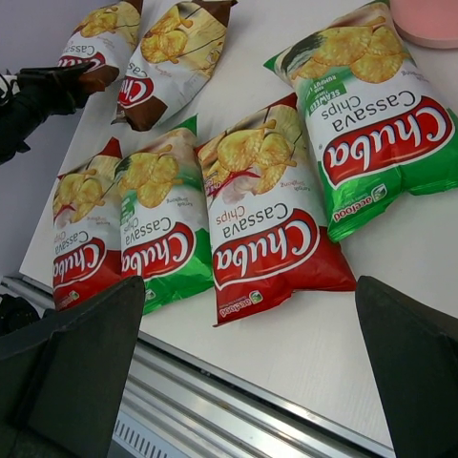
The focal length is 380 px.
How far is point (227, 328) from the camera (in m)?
0.483
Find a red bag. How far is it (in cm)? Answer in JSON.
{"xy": [273, 250], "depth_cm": 40.7}
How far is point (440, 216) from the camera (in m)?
0.390
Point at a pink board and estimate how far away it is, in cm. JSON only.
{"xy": [427, 23], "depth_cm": 43.2}
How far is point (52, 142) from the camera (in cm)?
83.8
